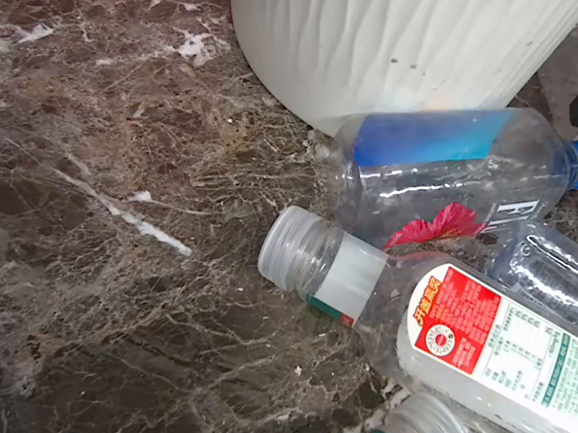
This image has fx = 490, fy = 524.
How far back from the lens is point <466, 39>, in cm? Tell me briefly.
Answer: Point <466, 39> is at a depth of 24.0 cm.
Does point <450, 206> sit beyond the 20 cm mark from the camera? Reply YES or NO.
Answer: YES
Give an estimate of the distance between point <145, 285> and point <576, 374>. Measure in cm. Answer in a sentence.
Answer: Point <576, 374> lies at a distance from point <145, 285> of about 21.5 cm.
